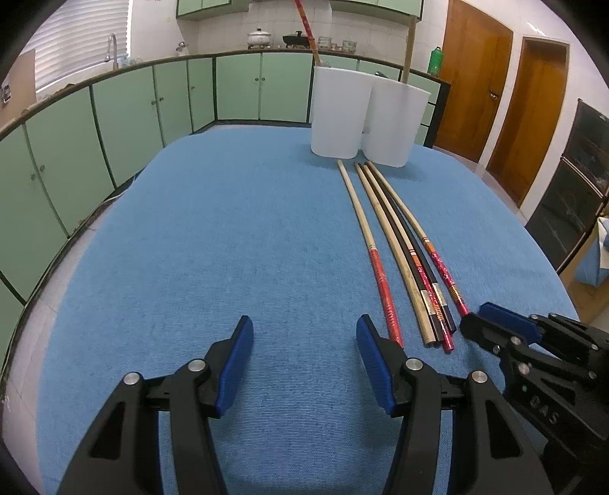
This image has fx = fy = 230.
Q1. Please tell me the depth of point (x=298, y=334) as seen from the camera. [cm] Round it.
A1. Roughly 13 centimeters from the viewpoint.

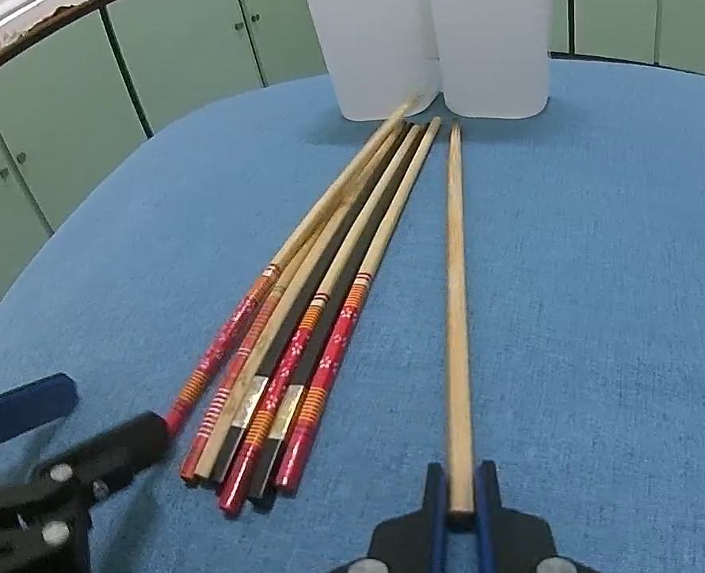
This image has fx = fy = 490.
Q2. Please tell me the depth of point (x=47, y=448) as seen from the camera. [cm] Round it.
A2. Roughly 17 centimeters from the viewpoint.

